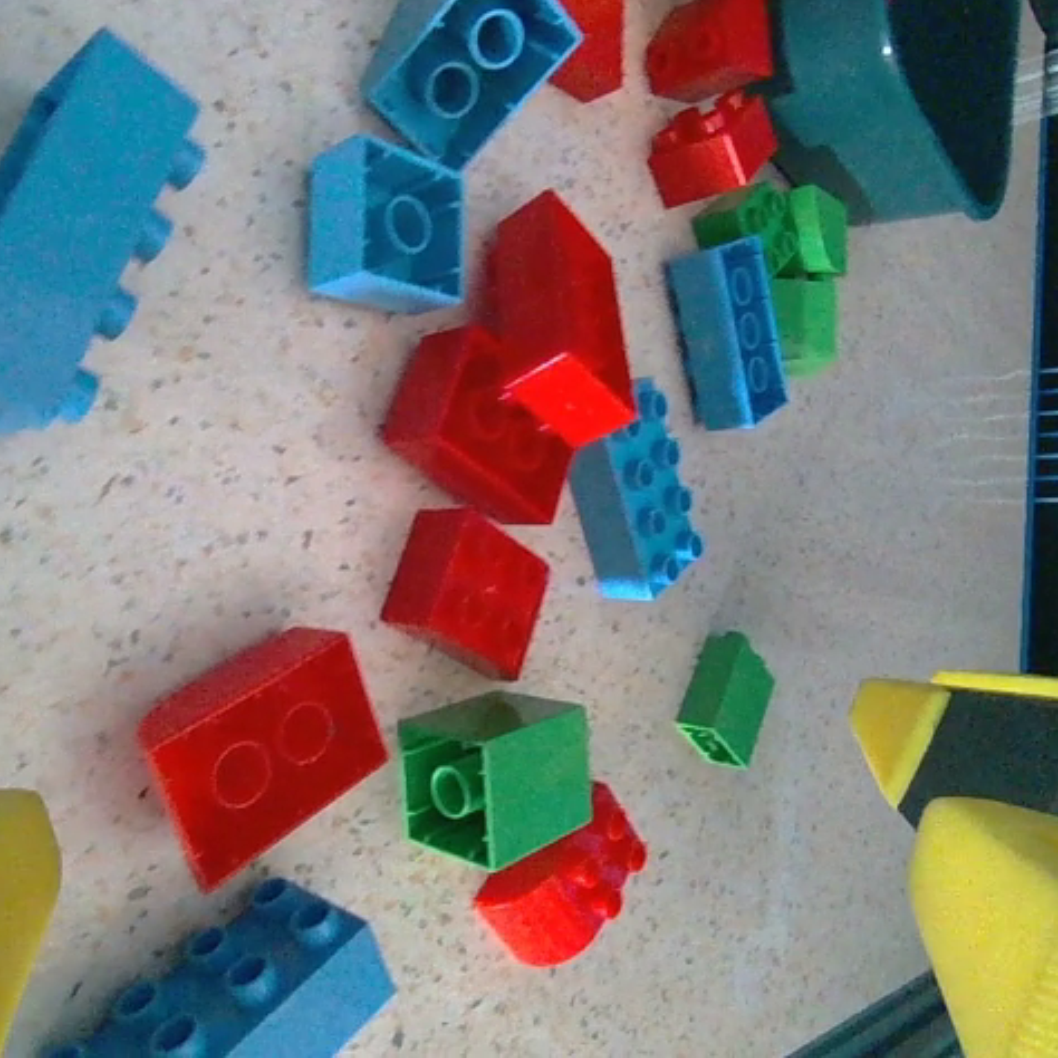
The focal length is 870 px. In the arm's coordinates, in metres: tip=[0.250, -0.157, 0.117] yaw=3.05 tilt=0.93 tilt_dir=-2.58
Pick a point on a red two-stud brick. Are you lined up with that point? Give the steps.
Red two-stud brick: pixel (264, 753)
Spot straight below the gripper: (80, 711)
Gap right in the picture ≈ 0.027 m
Gap up in the picture ≈ -0.009 m
Picture right, in the arm's axes = (cos(yaw), sin(yaw)) = (cos(3.05), sin(3.05)) = (-0.996, 0.091)
Picture up, in the arm's axes = (-sin(yaw), cos(yaw)) = (-0.091, -0.996)
Move = gap right × picture right + gap up × picture up = 0.027 × (-0.996, 0.091) + (-0.009) × (-0.091, -0.996) = (-0.026, 0.011) m
Target = tip + move = (0.250, -0.157) + (-0.026, 0.011) = (0.224, -0.146) m
Distance to move = √((-0.026)² + 0.011²) = 0.028 m
Lined up (within 0.02 m)? 0.028 ≥ 0.02, so no
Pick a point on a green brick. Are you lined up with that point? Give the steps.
Green brick: pixel (496, 777)
Spot straight below the gripper: (80, 711)
Gap right in the picture ≈ 0.083 m
Gap up in the picture ≈ -0.021 m
Picture right, in the arm's axes = (cos(yaw), sin(yaw)) = (cos(3.05), sin(3.05)) = (-0.996, 0.091)
Picture up, in the arm's axes = (-sin(yaw), cos(yaw)) = (-0.091, -0.996)
Move = gap right × picture right + gap up × picture up = 0.083 × (-0.996, 0.091) + (-0.021) × (-0.091, -0.996) = (-0.081, 0.028) m
Target = tip + move = (0.250, -0.157) + (-0.081, 0.028) = (0.169, -0.129) m
Distance to move = √((-0.081)² + 0.028²) = 0.086 m
Lined up (within 0.02 m)? 0.086 ≥ 0.02, so no
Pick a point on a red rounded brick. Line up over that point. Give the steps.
Red rounded brick: pixel (563, 887)
Spot straight below the gripper: (80, 711)
Gap right in the picture ≈ 0.125 m
Gap up in the picture ≈ -0.062 m
Picture right, in the arm's axes = (cos(yaw), sin(yaw)) = (cos(3.05), sin(3.05)) = (-0.996, 0.091)
Picture up, in the arm's axes = (-sin(yaw), cos(yaw)) = (-0.091, -0.996)
Move = gap right × picture right + gap up × picture up = 0.125 × (-0.996, 0.091) + (-0.062) × (-0.091, -0.996) = (-0.119, 0.073) m
Target = tip + move = (0.250, -0.157) + (-0.119, 0.073) = (0.131, -0.084) m
Distance to move = √((-0.119)² + 0.073²) = 0.140 m
Lined up to begin with (within 0.02 m)? 0.140 ≥ 0.02, so no
